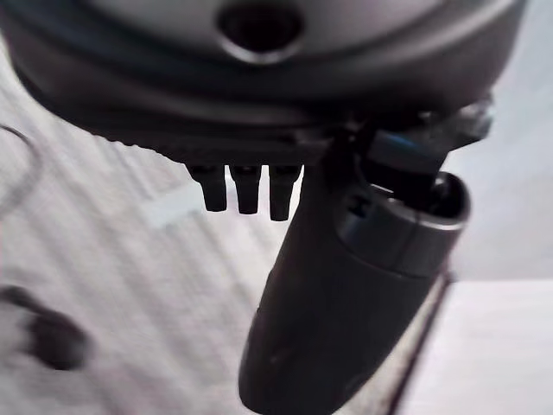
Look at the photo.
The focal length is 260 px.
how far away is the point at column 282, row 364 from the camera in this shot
Roughly 99 millimetres from the viewpoint.

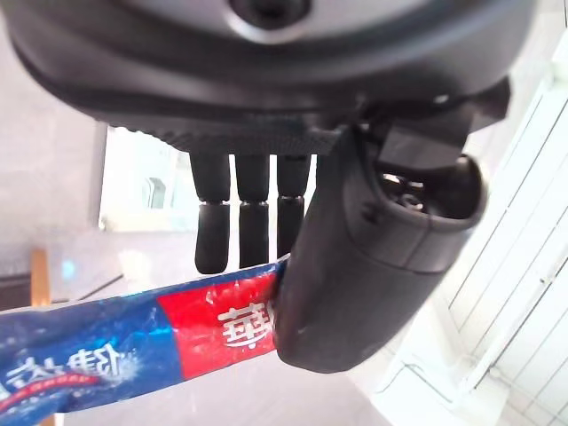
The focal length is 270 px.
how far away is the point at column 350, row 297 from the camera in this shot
Roughly 66 millimetres from the viewpoint.

